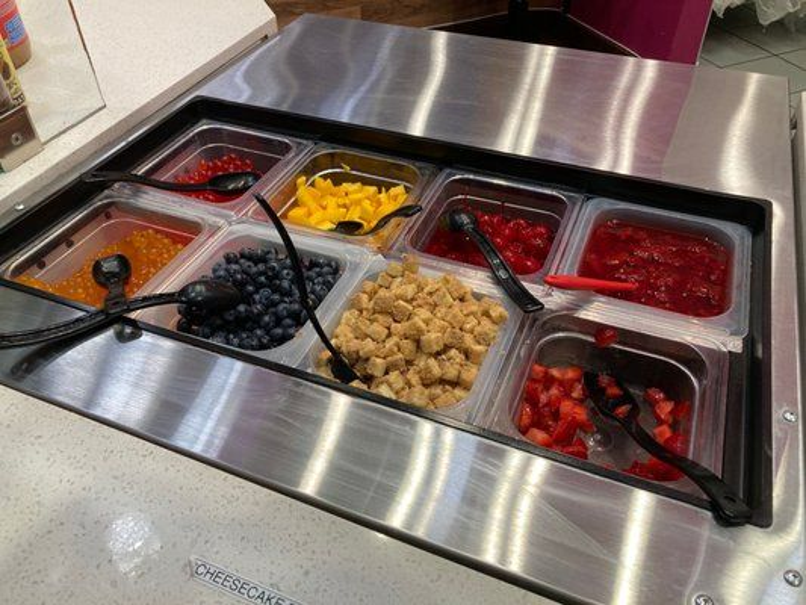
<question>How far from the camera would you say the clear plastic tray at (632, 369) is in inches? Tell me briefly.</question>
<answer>About 28.9 in.</answer>
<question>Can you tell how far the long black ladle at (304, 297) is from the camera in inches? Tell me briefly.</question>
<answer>I'd say 26.2 in.</answer>
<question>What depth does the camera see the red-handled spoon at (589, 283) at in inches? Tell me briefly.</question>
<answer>The depth is 29.0 in.</answer>
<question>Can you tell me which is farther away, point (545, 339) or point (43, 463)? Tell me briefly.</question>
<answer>Probably point (545, 339).</answer>
